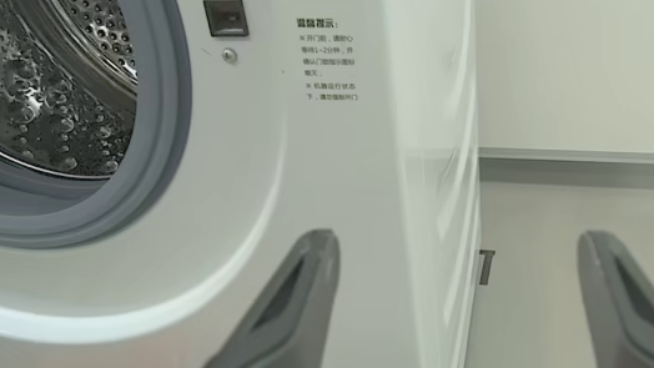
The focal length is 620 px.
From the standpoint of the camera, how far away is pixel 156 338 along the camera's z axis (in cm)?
45.2

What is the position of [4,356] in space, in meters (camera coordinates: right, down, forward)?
(-0.248, 0.135, 0.508)

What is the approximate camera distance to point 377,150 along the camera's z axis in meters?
0.339

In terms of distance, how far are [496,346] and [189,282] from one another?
41.4cm

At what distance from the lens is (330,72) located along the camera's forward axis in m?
0.326

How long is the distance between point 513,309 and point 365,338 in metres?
0.412

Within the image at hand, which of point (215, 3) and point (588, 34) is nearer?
point (215, 3)

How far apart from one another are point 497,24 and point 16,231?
688 mm

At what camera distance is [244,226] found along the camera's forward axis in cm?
40.7

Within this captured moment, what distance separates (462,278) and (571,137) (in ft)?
1.445

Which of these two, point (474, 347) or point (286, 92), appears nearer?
point (286, 92)

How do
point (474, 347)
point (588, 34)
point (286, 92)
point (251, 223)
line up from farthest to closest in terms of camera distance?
point (588, 34) > point (474, 347) > point (251, 223) > point (286, 92)

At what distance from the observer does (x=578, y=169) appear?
3.455 feet

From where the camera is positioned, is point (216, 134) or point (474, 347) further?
point (474, 347)

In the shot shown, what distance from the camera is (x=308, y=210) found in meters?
0.368

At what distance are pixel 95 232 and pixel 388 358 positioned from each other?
215 millimetres

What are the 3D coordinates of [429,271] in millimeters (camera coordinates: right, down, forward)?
(72, 62, 427)

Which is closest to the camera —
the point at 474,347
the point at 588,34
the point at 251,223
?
the point at 251,223

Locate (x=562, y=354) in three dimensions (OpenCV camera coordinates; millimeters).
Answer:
(274, 200, 671)

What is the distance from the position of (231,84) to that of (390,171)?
0.103 metres

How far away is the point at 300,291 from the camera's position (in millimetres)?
93

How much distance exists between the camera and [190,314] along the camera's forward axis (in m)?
0.433

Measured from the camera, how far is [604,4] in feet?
2.722
